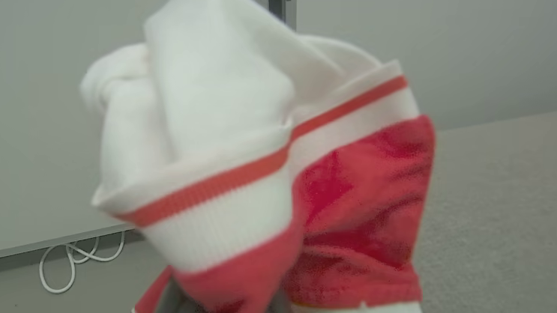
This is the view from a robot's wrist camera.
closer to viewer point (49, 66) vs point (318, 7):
point (49, 66)
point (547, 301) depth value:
259 millimeters
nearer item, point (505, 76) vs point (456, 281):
point (456, 281)
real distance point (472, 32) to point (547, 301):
606 millimeters
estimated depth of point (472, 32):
742 millimeters
